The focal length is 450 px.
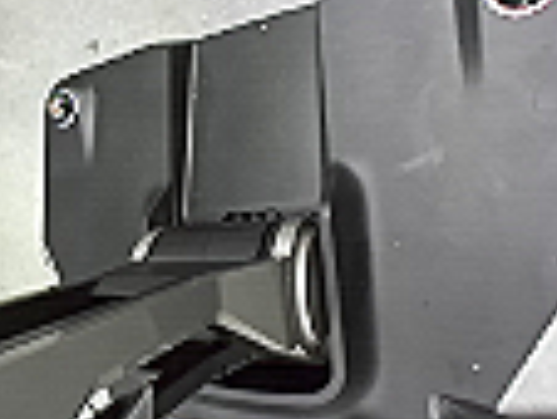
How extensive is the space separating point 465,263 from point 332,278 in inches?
4.31

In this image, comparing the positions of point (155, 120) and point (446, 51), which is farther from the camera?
point (155, 120)

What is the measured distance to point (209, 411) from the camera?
1.447ft

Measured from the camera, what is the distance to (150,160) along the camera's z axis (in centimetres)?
53.1

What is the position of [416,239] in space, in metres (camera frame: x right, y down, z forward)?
(0.119, 0.026, 0.403)

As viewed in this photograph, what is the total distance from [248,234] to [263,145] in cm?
15.4

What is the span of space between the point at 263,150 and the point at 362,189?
0.136 m

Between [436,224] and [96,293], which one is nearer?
[96,293]

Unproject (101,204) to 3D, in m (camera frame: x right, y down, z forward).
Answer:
(-0.230, -0.006, 0.557)

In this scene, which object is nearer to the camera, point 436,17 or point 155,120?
point 436,17

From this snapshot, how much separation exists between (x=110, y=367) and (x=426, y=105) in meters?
0.339

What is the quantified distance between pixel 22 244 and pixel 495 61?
1.043m

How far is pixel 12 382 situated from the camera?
0.532 feet

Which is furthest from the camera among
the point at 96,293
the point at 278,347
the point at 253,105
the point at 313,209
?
the point at 253,105

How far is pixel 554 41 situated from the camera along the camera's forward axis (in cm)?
37.9

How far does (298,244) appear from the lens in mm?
365

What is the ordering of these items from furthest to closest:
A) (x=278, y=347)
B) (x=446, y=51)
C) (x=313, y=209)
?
(x=313, y=209) > (x=446, y=51) > (x=278, y=347)

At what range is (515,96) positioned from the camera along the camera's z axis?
0.388 metres

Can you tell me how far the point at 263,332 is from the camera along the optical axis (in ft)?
1.065

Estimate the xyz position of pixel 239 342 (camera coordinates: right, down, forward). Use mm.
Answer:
(-30, 99, 331)

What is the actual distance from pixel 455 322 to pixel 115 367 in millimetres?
287

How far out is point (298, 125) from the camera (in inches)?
19.26

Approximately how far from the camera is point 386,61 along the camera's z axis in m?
0.427
